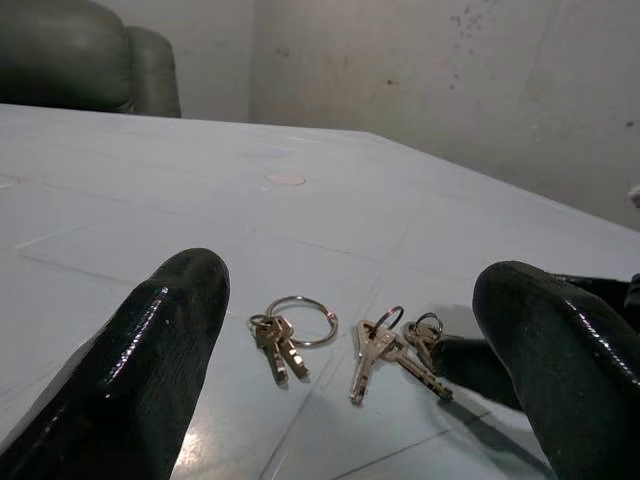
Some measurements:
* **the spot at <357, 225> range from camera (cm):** 39.8
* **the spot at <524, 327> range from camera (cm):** 8.2
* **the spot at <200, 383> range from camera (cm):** 8.4
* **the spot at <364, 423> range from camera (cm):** 17.8
